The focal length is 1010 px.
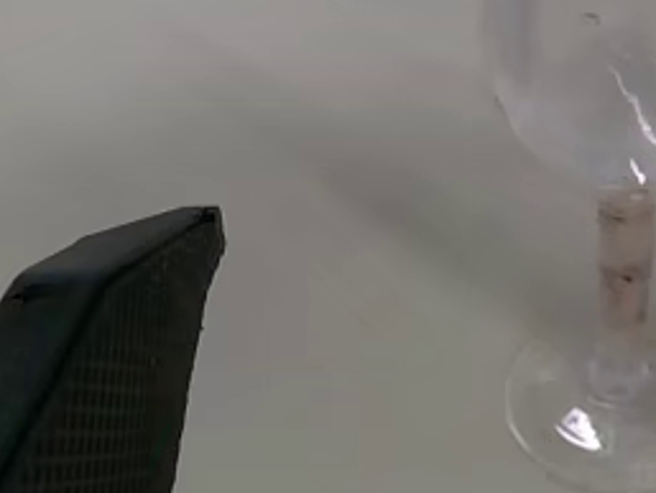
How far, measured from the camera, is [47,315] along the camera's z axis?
0.076 m

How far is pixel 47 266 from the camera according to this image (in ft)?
0.271

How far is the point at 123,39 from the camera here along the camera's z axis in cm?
49.0

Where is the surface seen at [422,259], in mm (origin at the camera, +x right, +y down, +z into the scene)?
(32, 4, 341)

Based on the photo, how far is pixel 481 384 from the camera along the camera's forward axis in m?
0.298

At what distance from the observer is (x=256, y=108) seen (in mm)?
427

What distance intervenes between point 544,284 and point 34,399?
27.0 centimetres

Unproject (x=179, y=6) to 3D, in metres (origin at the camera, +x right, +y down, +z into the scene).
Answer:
(-0.074, -0.121, 0.510)

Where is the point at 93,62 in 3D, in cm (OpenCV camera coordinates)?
(-10.8, -8.6, 47.7)

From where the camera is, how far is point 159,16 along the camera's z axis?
505mm

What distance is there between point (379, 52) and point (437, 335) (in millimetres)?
179

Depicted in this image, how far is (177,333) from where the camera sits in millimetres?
92

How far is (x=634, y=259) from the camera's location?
260 mm

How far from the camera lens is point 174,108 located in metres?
0.436
